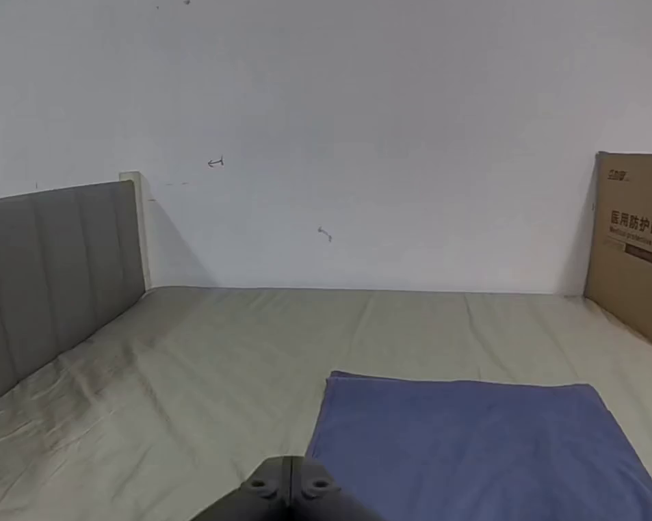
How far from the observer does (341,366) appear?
706mm

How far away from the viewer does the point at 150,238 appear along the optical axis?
1.19 metres

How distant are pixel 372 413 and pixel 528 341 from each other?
1.567 ft

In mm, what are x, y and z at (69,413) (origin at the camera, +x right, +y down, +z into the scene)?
(-410, 242, 498)

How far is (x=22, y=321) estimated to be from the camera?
0.60m

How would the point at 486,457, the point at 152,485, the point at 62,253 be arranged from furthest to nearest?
the point at 62,253
the point at 486,457
the point at 152,485

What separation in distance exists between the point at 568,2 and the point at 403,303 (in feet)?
3.86

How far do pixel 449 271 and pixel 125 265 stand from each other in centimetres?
98.3

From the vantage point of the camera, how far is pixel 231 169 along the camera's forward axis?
113.9cm

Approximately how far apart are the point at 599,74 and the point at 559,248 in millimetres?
625

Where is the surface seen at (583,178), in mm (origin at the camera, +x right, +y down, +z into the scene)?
(866, -288, 1112)

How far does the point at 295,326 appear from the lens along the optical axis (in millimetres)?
892

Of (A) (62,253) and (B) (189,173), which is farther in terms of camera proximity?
(B) (189,173)

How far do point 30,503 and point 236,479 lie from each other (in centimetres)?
26.6

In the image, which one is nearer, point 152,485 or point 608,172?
point 152,485

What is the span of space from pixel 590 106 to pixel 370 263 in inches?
36.82

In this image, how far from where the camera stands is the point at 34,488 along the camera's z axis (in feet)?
1.09

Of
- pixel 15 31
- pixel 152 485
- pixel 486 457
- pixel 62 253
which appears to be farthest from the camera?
pixel 15 31

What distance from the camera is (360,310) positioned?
3.305 feet

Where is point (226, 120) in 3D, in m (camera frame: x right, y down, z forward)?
(-0.294, -0.429, 1.105)

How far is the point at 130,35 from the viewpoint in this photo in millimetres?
1033

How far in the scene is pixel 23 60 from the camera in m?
1.03

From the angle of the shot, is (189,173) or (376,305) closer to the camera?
(376,305)
